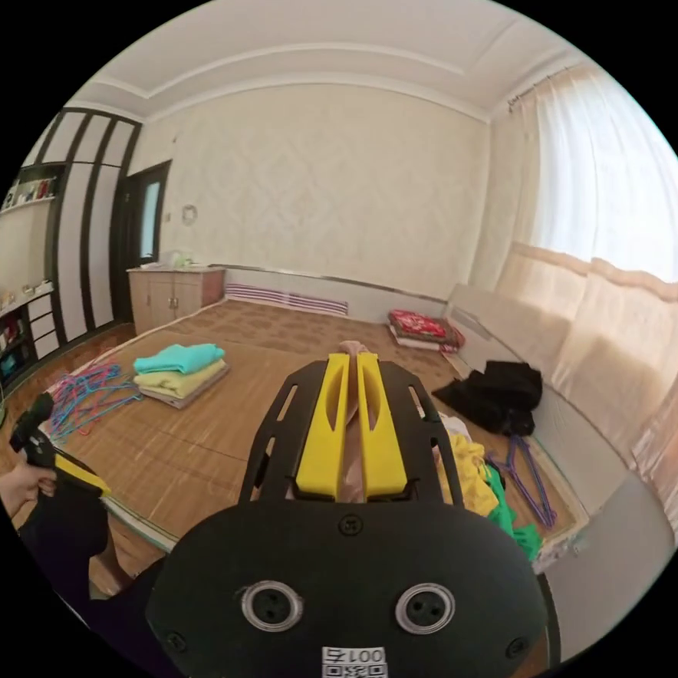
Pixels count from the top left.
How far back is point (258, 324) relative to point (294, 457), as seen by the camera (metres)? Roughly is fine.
about 1.5 meters
